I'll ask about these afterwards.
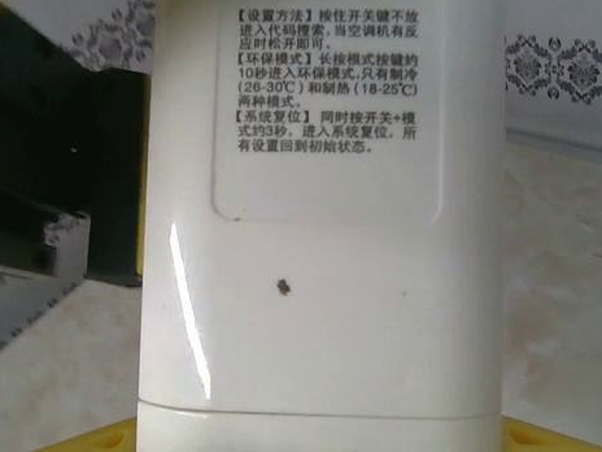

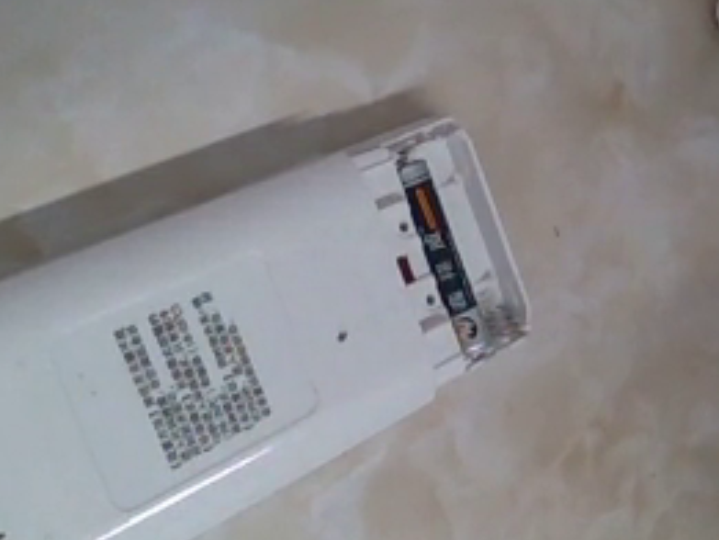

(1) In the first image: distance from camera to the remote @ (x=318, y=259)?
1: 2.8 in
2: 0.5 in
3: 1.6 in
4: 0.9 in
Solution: 1
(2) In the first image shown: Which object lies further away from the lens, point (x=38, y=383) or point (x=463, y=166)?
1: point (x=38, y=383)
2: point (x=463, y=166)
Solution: 1
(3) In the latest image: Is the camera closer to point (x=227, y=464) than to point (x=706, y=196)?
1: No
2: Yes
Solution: 2
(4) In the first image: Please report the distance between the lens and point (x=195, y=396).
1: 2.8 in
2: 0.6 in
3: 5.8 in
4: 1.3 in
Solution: 1
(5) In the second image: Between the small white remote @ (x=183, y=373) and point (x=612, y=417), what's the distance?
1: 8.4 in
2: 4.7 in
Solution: 2
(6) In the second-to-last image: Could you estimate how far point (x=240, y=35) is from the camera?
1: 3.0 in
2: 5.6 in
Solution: 1
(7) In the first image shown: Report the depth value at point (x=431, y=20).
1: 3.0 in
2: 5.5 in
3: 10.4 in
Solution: 1
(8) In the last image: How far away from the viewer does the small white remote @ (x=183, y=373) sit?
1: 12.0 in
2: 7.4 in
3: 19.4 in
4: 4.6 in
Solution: 2
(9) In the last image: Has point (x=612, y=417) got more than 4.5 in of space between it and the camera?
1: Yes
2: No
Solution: 1
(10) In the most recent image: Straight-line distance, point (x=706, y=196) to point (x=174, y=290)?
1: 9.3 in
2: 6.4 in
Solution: 2
